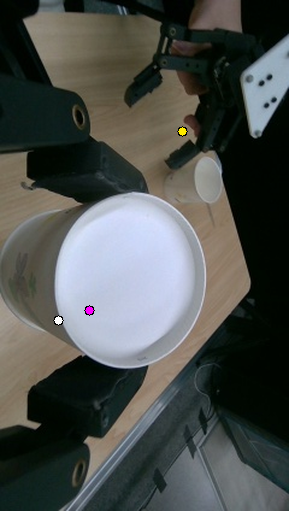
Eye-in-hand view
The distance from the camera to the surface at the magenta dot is 74 mm.
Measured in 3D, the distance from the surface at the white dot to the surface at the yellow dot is 507 mm.
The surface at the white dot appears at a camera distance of 68 mm.
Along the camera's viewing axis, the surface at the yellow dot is 498 mm out.
